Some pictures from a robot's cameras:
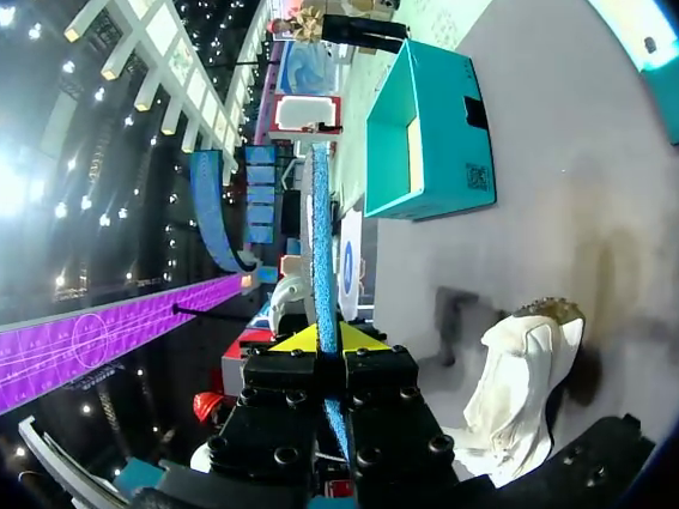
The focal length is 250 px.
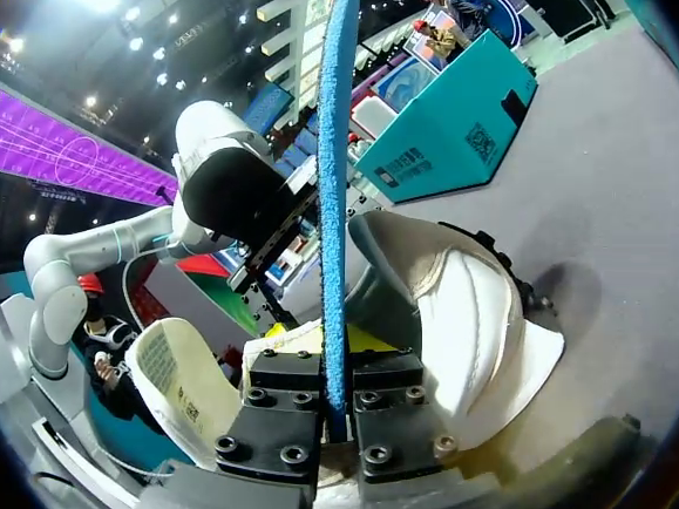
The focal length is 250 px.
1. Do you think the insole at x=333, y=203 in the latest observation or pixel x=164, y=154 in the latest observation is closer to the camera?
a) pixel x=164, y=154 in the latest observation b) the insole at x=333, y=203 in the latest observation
b
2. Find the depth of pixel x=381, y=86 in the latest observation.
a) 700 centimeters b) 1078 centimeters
a
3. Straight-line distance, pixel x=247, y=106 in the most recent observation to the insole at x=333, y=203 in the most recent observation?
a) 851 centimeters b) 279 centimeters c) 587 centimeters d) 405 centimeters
a
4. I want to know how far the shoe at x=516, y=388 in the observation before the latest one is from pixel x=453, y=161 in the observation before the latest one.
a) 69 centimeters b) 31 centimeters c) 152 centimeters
b
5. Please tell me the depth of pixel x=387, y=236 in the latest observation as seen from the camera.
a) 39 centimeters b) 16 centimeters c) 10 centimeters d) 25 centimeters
c
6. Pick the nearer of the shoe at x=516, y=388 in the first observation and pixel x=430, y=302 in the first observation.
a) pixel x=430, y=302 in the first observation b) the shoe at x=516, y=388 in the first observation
b
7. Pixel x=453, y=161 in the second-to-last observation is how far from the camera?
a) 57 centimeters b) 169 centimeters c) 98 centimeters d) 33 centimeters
d
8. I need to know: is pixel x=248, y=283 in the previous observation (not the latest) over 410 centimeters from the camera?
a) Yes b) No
a
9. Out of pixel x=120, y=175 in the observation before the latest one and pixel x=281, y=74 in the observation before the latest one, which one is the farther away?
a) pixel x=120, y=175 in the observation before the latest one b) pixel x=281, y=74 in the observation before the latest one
b
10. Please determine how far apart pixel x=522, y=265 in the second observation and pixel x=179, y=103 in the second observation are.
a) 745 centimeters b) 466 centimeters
a
